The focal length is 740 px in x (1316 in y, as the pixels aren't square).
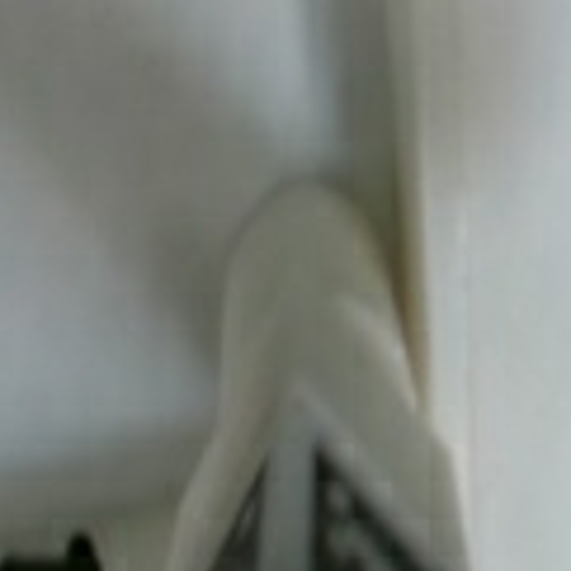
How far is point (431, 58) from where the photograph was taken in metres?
0.109

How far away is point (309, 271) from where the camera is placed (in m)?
0.123

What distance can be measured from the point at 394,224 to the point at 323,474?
7.0 cm

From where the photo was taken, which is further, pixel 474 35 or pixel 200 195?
pixel 200 195

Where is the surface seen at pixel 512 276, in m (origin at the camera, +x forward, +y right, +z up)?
(0.118, 0.037, 0.001)

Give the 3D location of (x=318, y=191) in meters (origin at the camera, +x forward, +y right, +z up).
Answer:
(0.139, 0.006, 0.010)

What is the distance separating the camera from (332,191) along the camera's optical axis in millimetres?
140

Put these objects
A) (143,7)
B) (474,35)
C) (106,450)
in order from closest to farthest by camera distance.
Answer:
(474,35), (143,7), (106,450)

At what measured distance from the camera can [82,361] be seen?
14.8 centimetres

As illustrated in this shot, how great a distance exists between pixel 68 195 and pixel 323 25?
0.162 feet

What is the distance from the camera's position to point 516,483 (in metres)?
0.129

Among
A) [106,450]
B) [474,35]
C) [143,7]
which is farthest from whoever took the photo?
[106,450]

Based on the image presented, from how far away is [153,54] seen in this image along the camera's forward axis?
0.134 meters

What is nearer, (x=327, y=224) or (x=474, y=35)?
(x=474, y=35)

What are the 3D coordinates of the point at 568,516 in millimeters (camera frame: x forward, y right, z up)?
(131, 51, -23)

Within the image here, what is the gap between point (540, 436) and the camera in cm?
12.7

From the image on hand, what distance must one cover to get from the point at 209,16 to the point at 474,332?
0.182 feet

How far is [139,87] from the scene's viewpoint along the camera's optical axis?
0.443 ft

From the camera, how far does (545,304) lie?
120 millimetres

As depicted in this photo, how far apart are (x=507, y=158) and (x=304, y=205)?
0.039 m

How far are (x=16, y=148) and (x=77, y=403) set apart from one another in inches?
1.20

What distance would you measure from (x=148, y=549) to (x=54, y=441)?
0.022 m

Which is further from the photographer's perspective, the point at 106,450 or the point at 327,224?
the point at 106,450
